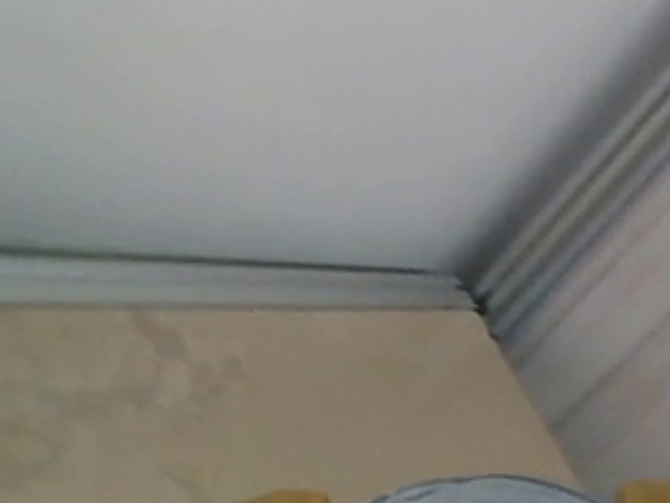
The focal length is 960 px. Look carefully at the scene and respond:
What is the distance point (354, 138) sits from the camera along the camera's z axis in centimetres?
78.0

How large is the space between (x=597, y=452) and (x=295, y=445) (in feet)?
1.093

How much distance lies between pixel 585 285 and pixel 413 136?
22.4 centimetres

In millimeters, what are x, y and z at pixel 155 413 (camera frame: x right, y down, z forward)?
(-109, 100, 625)

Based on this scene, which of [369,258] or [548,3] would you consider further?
[369,258]

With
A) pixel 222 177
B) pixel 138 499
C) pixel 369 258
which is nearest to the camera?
pixel 138 499

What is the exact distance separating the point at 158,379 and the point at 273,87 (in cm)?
22.0

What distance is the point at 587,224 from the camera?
2.868 ft

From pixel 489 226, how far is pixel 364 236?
0.145m

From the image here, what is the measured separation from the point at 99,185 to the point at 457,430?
328 millimetres

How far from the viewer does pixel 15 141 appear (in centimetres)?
65.3

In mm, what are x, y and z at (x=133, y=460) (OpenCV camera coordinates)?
(-116, 122, 593)

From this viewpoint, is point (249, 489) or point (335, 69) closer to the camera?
point (249, 489)

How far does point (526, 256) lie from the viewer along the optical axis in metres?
0.927

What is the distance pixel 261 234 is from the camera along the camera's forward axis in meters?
0.829

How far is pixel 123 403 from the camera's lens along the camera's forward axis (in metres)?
0.618

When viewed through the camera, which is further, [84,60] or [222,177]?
[222,177]

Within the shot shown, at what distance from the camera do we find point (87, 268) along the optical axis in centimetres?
69.3

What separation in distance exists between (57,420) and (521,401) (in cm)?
40.6

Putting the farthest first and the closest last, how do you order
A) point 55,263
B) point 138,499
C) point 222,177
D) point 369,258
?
point 369,258, point 222,177, point 55,263, point 138,499

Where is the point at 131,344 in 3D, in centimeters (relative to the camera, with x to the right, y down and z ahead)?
(-13.1, 6.0, 65.3)

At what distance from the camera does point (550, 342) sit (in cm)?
90.6

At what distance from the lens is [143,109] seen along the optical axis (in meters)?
0.673
